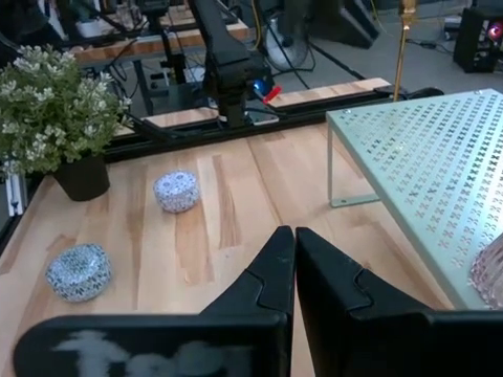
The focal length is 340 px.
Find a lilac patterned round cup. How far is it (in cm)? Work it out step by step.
Location: (175, 187)
Edge pixels: (156, 198), (197, 185)
Size in pixels = sqrt((197 - 156)^2 + (198 - 185)^2) = 43 px
Real size ≈ 5.9 cm
Distance = focal length * real size / size in pixels = 340 * 5.9 / 43 = 46.7 cm
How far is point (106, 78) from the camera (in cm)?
47.1
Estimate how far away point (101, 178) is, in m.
0.535
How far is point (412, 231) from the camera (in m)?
0.243
